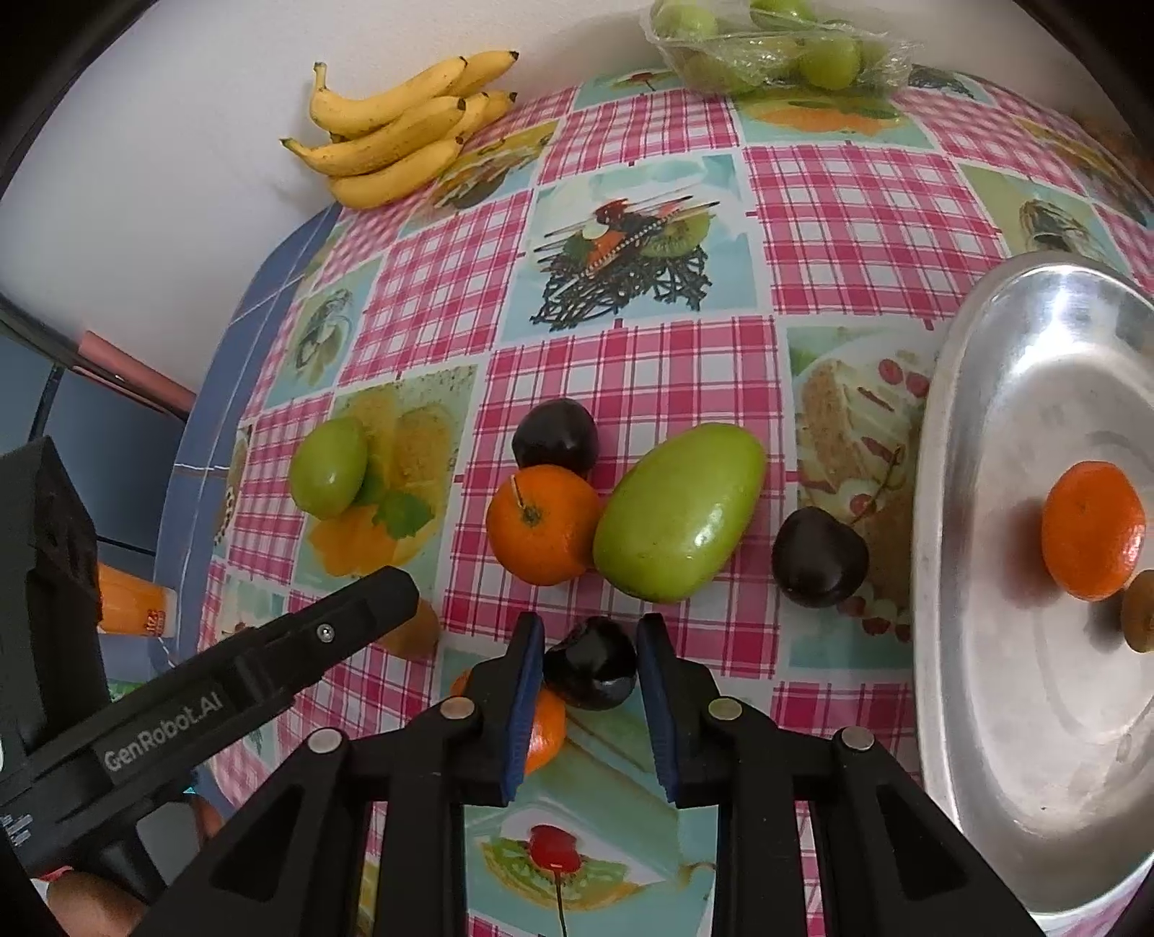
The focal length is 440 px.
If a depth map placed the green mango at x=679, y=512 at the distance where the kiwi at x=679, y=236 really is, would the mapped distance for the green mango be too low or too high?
too high

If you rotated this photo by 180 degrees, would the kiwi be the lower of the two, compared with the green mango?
yes

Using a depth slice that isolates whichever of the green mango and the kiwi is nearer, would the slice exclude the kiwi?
yes

